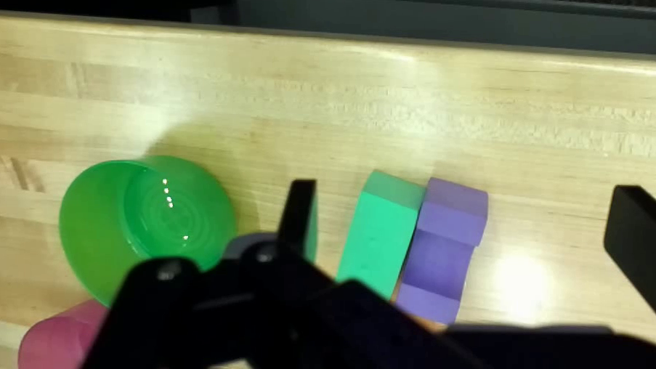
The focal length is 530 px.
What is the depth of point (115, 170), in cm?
36.2
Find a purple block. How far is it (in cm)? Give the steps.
Pixel: (455, 205)
Edge pixels: (423, 202), (486, 220)
Apparent span = sqrt((486 - 423)^2 + (220 - 202)^2) = 66 px
Real span ≈ 3.7 cm
Distance from the camera = focal length * real span / apparent span = 530 * 3.7 / 66 = 29.7 cm
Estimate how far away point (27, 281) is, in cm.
45.5
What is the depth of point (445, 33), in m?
1.267
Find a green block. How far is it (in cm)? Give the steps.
Pixel: (384, 220)
Edge pixels: (351, 224), (409, 243)
Apparent span = sqrt((409 - 351)^2 + (243 - 224)^2) = 61 px
Real span ≈ 3.6 cm
Distance from the camera = focal length * real span / apparent span = 530 * 3.6 / 61 = 31.3 cm
